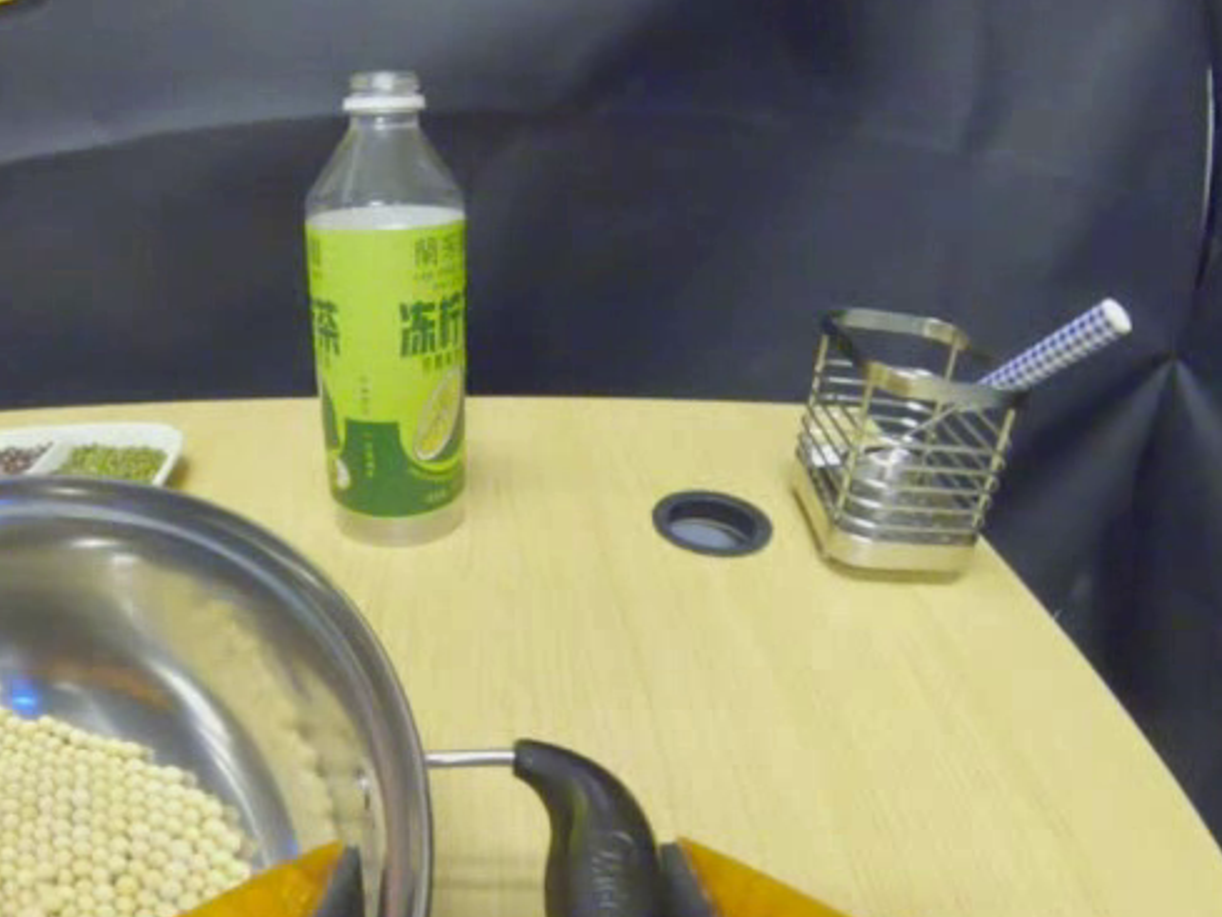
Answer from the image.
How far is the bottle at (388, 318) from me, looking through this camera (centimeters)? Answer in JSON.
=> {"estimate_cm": 28.7}
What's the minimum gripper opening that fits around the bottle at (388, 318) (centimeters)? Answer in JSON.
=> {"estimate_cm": 6.1}
